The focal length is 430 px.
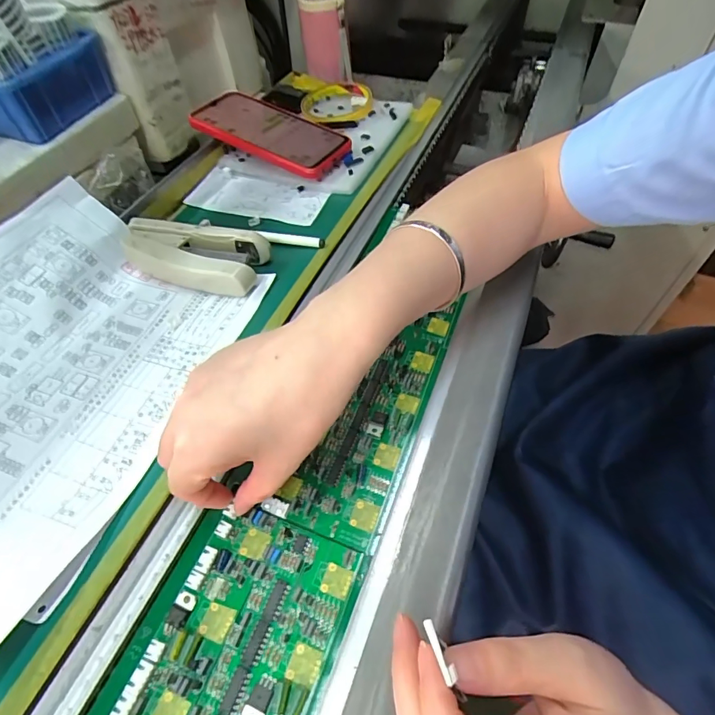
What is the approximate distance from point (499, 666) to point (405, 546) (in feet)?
0.266

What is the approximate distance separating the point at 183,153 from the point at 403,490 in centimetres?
52.9

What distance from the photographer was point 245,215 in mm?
413

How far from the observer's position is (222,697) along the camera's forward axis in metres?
0.200

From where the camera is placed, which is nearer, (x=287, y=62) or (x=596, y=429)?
(x=596, y=429)

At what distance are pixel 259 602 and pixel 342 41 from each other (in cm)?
65.2

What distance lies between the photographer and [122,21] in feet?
1.440

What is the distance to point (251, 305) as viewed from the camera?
33.7cm

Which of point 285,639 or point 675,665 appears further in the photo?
point 675,665

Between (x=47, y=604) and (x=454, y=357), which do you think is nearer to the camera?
(x=47, y=604)

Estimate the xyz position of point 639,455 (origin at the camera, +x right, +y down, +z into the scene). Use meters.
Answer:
(0.254, 0.089, 0.386)

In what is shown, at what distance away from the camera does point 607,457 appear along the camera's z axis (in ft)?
1.377

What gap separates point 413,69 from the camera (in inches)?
37.84

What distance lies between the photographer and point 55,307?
0.321 metres

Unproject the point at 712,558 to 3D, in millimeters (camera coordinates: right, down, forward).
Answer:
(263, 148, 316)

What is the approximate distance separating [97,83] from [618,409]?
65.4 centimetres

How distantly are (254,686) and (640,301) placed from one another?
971 mm

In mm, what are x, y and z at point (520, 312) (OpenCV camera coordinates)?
(126, -35, 331)

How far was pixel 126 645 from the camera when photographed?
0.217m

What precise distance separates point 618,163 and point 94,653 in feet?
1.227

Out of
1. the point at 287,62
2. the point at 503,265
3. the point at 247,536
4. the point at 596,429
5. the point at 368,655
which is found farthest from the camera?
the point at 287,62

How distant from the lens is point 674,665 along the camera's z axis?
0.987 ft

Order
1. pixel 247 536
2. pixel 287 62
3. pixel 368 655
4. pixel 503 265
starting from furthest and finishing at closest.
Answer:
pixel 287 62, pixel 503 265, pixel 247 536, pixel 368 655
